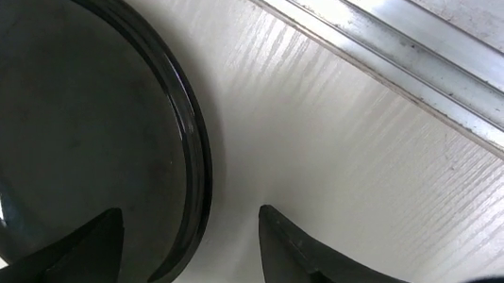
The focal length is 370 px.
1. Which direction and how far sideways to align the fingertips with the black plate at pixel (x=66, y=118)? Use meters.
0.057 m to the left.
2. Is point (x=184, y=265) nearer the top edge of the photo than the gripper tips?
No.
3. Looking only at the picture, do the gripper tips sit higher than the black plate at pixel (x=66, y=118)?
No.
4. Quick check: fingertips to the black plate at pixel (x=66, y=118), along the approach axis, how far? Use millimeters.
About 44 mm.
